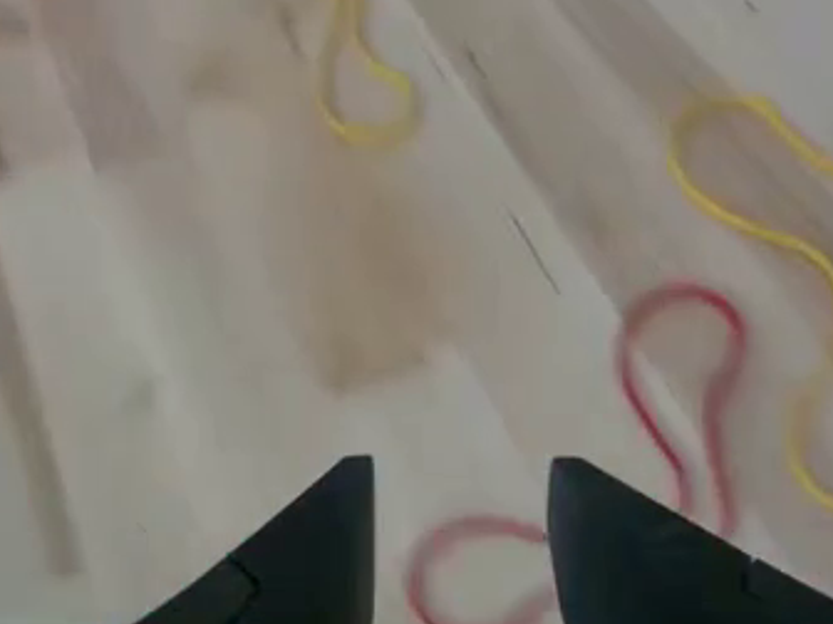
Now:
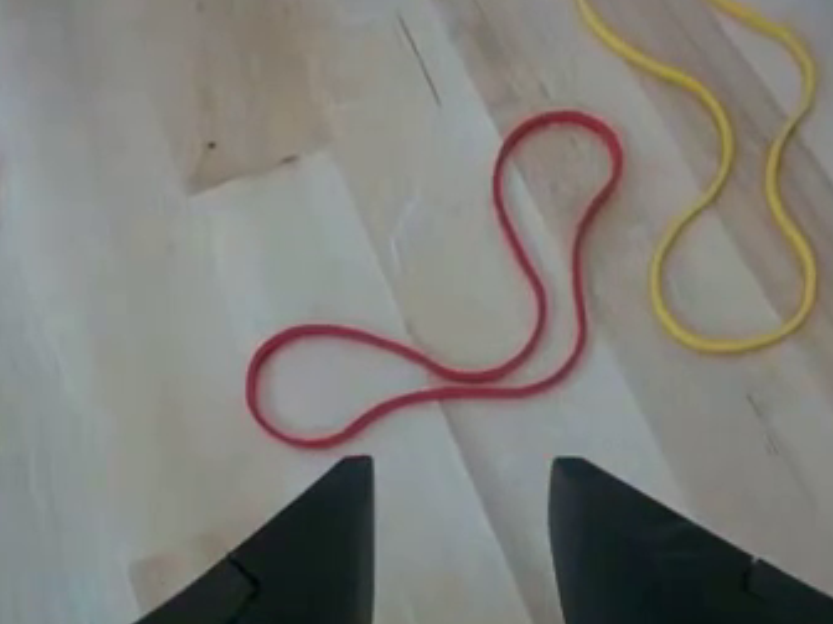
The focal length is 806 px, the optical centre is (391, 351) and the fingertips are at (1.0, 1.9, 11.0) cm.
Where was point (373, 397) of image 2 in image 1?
[527, 589]
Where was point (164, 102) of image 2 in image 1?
[297, 311]
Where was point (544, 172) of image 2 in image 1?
[667, 350]
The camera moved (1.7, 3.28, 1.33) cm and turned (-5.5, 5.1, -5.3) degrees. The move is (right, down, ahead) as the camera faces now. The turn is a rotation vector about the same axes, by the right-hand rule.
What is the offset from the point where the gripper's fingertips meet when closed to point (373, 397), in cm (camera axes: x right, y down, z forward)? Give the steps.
In image 1: (527, 589)
Lens distortion: small
Without the rotation = (527, 589) rotated by (5.5, -5.1, 5.3) degrees = (434, 513)
Parallax in y = 513 - 397 = 116 px
Pixels from centre = 513 - 351 = 162 px
Depth = (focal length · move down - pixels from centre · move ahead) / parallax = (806 · 3.28 - 162 · 1.33) / 116 = (2643.68 - 215.46) / 116 = 2428.22 / 116 = 20.9 cm
Right of the camera = (x - centre x) · depth / focal length = (373 - 391) · 20.9 / 806 = -0.5 cm
Down from the camera = (y - centre y) · depth / focal length = (397 - 351) · 20.9 / 806 = 1.2 cm
Offset = (right, down, depth) - fingertips = (-0.5, 1.2, 20.9) - (1.0, 1.9, 11.0) = (-1.5, -0.7, 9.9) cm
Is that point where the fingertips would close? no
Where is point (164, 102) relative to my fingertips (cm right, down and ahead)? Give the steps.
In image 1: (297, 311)
Lens distortion: small
Without the rotation = (297, 311) rotated by (5.5, -5.1, 5.3) degrees = (230, 220)
Parallax in y = 220 - 102 = 118 px
Pixels from centre = 220 - 351 = -131 px
Depth = (focal length · move down - pixels from centre · move ahead) / parallax = (806 · 3.28 - (-131) · 1.33) / 118 = (2643.68 - (-174.23)) / 118 = 2817.91 / 118 = 23.9 cm
Right of the camera = (x - centre x) · depth / focal length = (164 - 391) · 23.9 / 806 = -6.7 cm
Down from the camera = (y - centre y) · depth / focal length = (102 - 351) · 23.9 / 806 = -7.4 cm
Offset = (right, down, depth) - fingertips = (-6.7, -7.4, 23.9) - (1.0, 1.9, 11.0) = (-7.7, -9.3, 12.9) cm
Is that point where the fingertips would close? no
